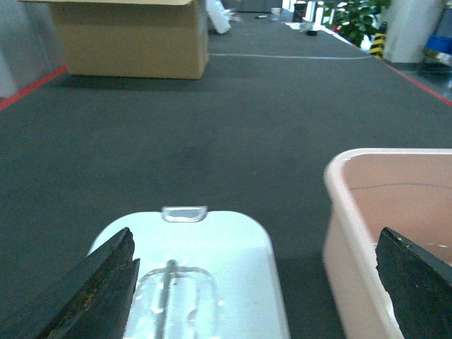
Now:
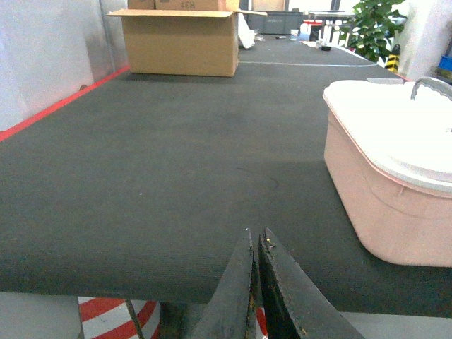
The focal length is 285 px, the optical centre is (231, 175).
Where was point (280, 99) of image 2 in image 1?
[258, 119]
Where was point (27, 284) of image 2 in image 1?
out of view
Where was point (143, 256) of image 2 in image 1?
out of view
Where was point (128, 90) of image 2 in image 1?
[58, 107]
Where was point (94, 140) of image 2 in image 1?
out of view
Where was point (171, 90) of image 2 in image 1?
[117, 104]
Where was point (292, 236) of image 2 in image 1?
out of view
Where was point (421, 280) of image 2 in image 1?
out of view
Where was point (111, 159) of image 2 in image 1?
out of view
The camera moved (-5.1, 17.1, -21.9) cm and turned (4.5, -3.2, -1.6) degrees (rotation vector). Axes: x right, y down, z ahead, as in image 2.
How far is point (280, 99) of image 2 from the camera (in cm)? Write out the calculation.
Match in image 1: (258, 119)
Lens distortion: small
With the camera's turn undone = (258, 119) rotated by (-4.5, 3.2, 1.6) degrees = (275, 143)
Parallax in y = 143 - 99 = 44 px
Pixels from centre = 143 - 175 = -32 px
Depth = (focal length · move down - pixels from centre · move ahead) / parallax = (285 · 17.1 - (-32) · (-21.9)) / 44 = (4873.5 - 700.8) / 44 = 4172.7 / 44 = 94.8 cm
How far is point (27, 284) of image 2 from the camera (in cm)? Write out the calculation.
Match in image 1: out of view, so can't triangulate
Depth ≈ 36.9 cm
